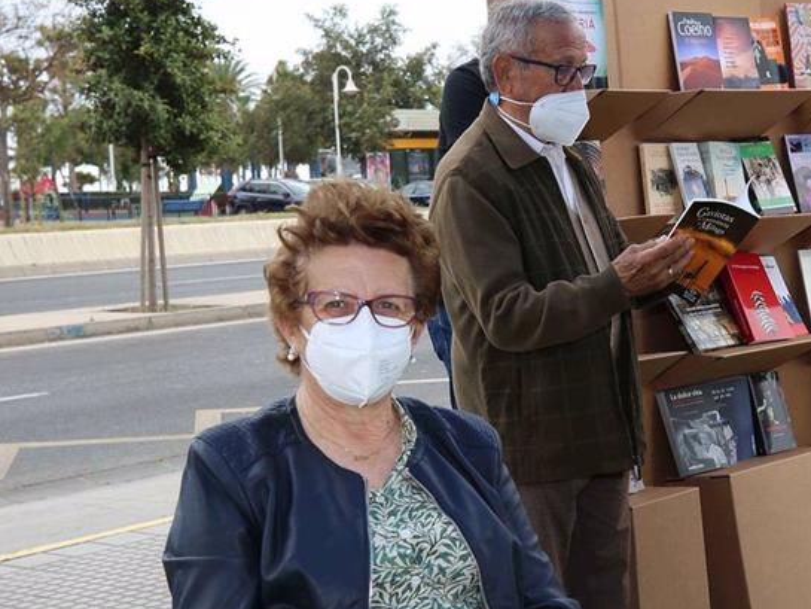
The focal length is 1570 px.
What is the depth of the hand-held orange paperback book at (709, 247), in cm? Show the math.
Edges: (742, 205), (680, 289)
True size ≈ 24.3 cm
Apparent size = √((742 − 680)² + (289 − 205)²) = 104 px
Distance = focal length × true size ÷ apparent size = 1570 × 24.3 ÷ 104 = 366.8 cm
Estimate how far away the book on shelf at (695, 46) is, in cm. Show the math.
Edges: (690, 12), (701, 89)
True size ≈ 23.2 cm
Apparent size = √((701 − 690)² + (89 − 12)²) = 78 px
Distance = focal length × true size ÷ apparent size = 1570 × 23.2 ÷ 78 = 467.0 cm
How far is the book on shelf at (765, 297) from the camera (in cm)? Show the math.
Edges: (737, 253), (779, 341)
True size ≈ 30.4 cm
Apparent size = √((779 − 737)² + (341 − 253)²) = 98 px
Distance = focal length × true size ÷ apparent size = 1570 × 30.4 ÷ 98 = 487.0 cm
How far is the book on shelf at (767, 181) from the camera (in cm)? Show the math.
Edges: (758, 140), (776, 214)
True size ≈ 24.2 cm
Apparent size = √((776 − 758)² + (214 − 140)²) = 76 px
Distance = focal length × true size ÷ apparent size = 1570 × 24.2 ÷ 76 = 499.9 cm
